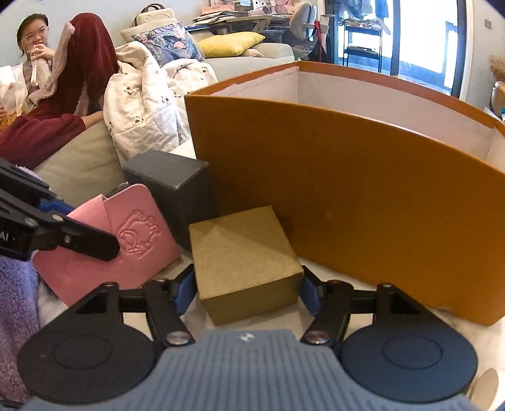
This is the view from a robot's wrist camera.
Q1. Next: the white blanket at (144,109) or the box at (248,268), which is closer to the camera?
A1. The box

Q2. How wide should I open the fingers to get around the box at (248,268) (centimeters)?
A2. 5.2 cm

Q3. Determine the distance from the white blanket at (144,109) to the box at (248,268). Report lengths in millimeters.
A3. 667 mm

